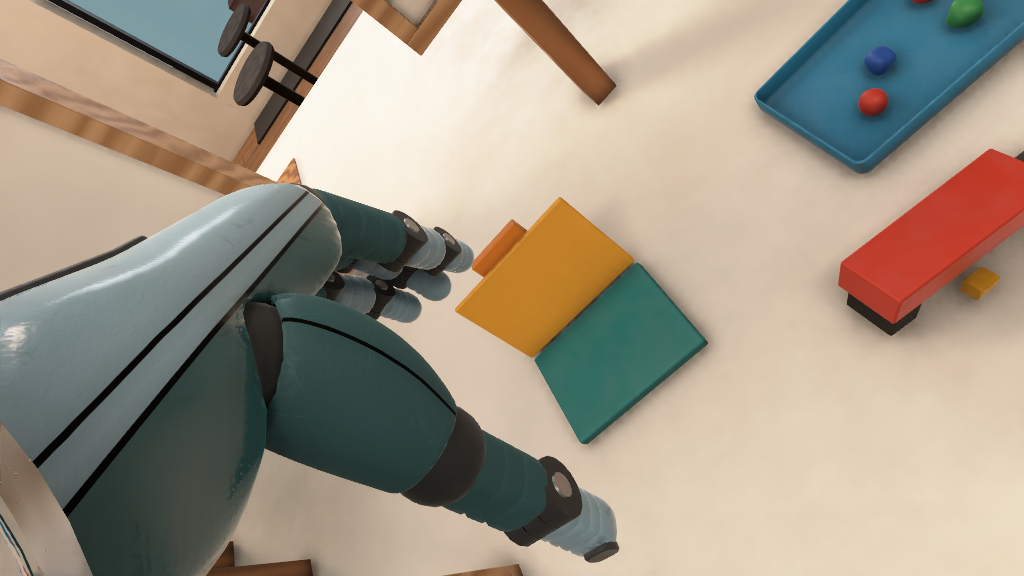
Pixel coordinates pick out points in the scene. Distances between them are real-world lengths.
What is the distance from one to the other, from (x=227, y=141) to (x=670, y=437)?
490.5 cm

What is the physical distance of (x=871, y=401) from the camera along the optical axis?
18.80 inches

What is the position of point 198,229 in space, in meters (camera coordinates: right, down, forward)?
(-0.051, -0.009, 0.083)

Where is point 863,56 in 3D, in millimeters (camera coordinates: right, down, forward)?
(389, -256, 568)

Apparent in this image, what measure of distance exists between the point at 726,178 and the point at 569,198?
237 millimetres

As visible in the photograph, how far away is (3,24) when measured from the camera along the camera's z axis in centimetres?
338.7

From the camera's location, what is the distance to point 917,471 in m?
0.443

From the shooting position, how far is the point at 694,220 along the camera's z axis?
0.647 metres

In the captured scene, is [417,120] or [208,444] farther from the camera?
[417,120]

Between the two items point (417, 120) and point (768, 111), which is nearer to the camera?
point (768, 111)

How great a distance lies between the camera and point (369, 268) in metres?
0.168

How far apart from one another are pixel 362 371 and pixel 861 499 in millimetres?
540

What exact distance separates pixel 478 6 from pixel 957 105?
922mm

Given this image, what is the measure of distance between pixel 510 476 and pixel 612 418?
0.554 meters

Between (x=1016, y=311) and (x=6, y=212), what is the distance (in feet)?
4.016

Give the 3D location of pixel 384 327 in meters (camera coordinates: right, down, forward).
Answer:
(-0.022, 0.007, 0.088)

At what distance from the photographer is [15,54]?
3.512 m

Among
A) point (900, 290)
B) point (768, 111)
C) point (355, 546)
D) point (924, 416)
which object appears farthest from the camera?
point (355, 546)

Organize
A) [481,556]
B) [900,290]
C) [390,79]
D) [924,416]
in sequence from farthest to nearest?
[390,79]
[481,556]
[924,416]
[900,290]

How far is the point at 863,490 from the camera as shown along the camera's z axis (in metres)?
0.463

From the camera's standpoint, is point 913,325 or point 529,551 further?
point 529,551

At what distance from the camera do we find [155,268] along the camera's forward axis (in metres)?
0.068

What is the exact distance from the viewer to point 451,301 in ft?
2.966
